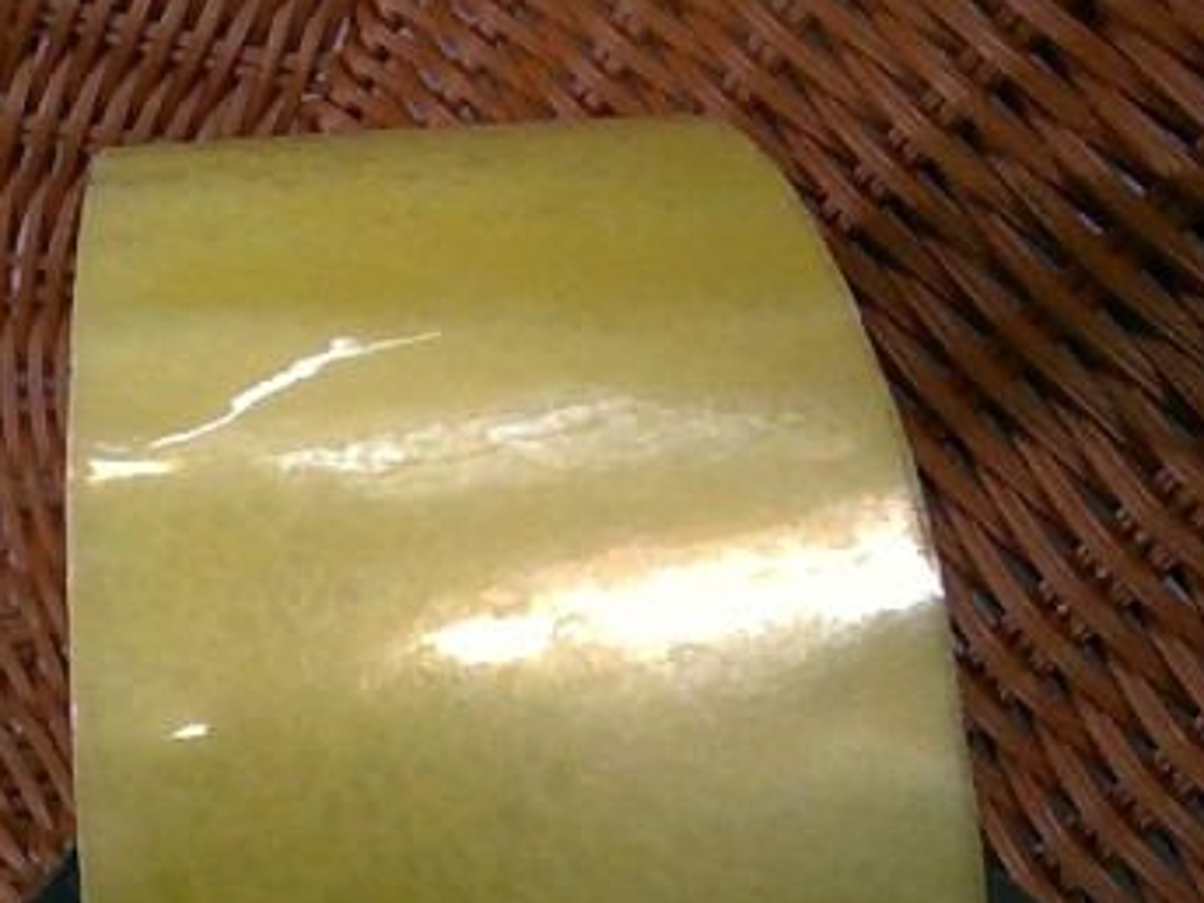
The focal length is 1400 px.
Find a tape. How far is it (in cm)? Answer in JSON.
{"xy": [533, 852], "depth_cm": 7.0}
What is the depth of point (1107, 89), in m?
0.142
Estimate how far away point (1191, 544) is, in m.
0.135
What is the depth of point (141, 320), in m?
0.079
